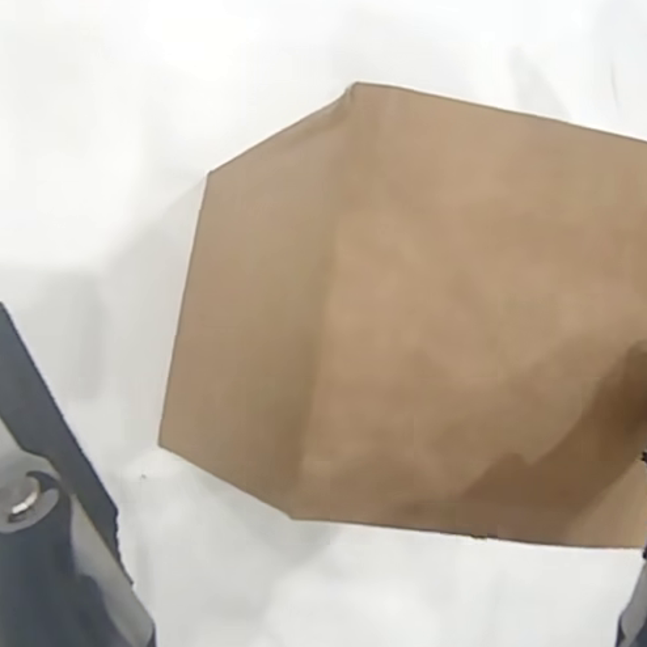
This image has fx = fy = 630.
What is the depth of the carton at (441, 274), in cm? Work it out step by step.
True span ≈ 7.5 cm
Edges: (392, 526), (476, 104)
Apparent span = √((476 - 392)² + (526 - 104)²) = 430 px
Distance = focal length × true span / apparent span = 630 × 7.5 / 430 = 11.0 cm
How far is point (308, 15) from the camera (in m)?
0.194
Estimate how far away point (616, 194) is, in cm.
11.8
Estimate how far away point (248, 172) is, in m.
0.148
